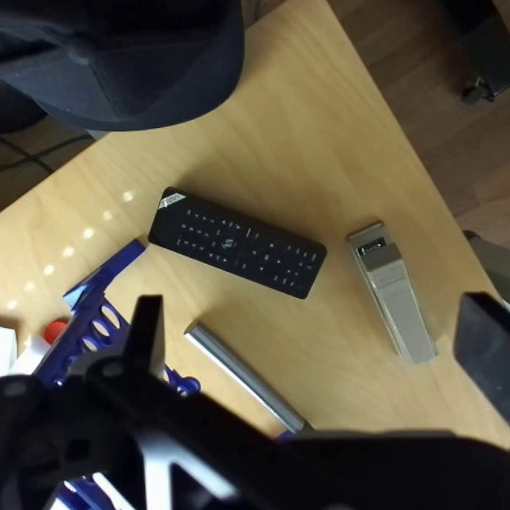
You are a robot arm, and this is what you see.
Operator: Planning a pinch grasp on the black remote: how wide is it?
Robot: 55 millimeters
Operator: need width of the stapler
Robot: 33 millimeters
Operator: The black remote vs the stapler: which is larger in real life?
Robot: the black remote
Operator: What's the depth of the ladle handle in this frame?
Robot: 548 millimeters
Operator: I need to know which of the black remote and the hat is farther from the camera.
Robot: the black remote
